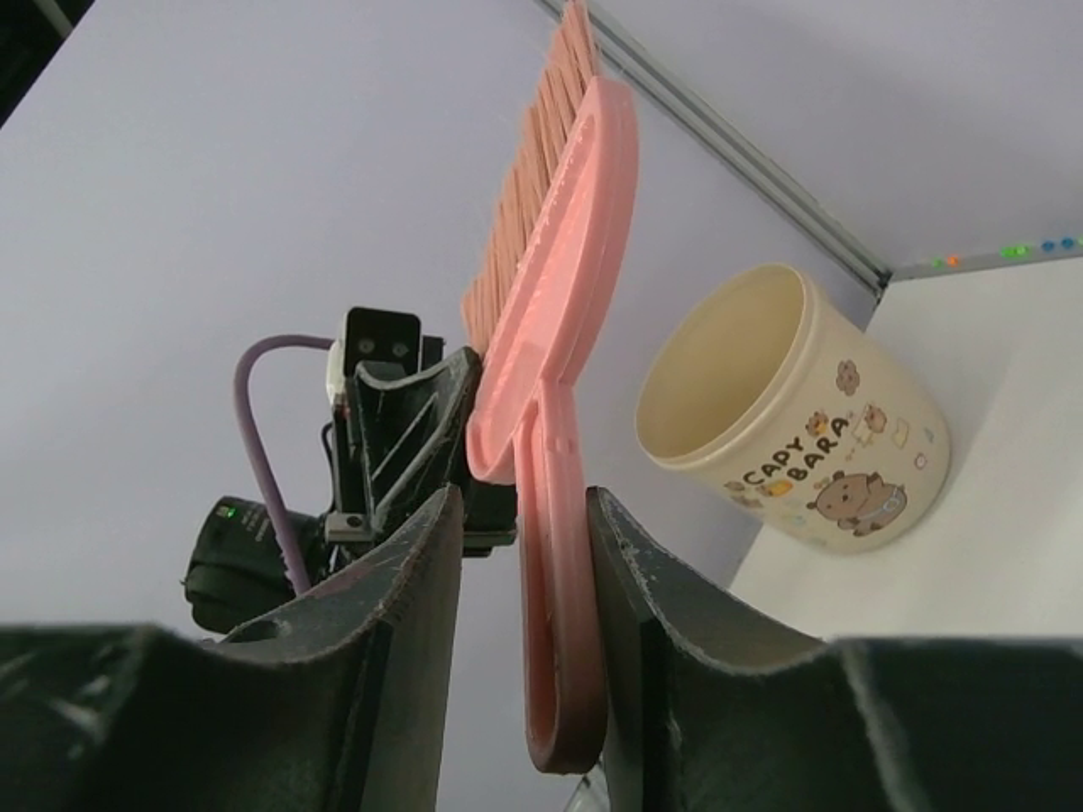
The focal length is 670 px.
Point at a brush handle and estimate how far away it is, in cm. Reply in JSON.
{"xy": [562, 638], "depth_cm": 11.7}
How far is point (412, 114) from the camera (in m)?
0.748
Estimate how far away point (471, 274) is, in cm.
77.8
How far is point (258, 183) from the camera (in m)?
0.708
